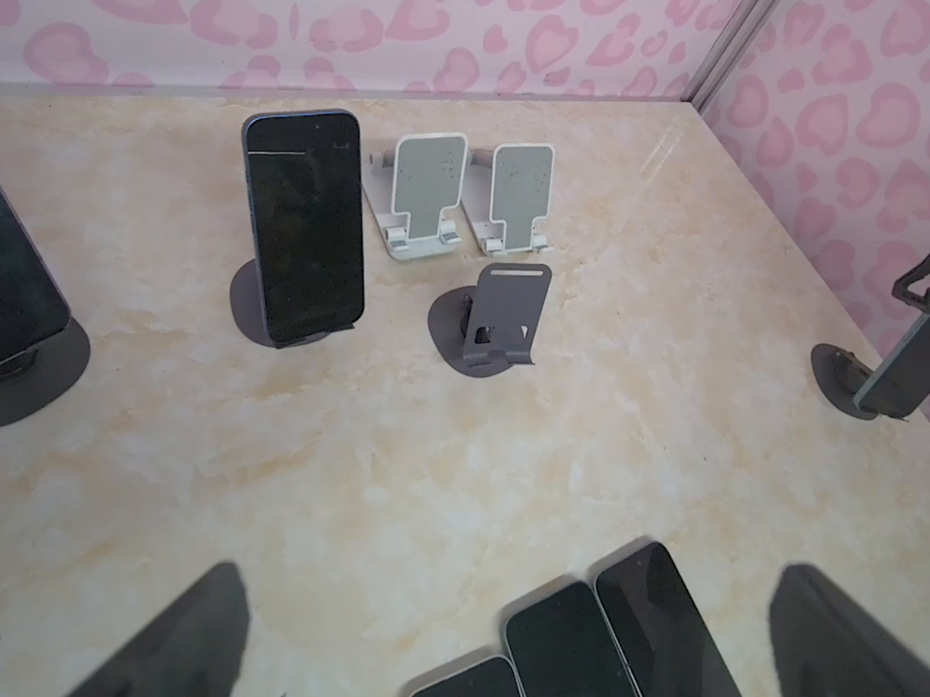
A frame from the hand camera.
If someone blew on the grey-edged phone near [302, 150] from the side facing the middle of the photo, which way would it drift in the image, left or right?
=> left
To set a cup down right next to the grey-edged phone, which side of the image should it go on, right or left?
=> left
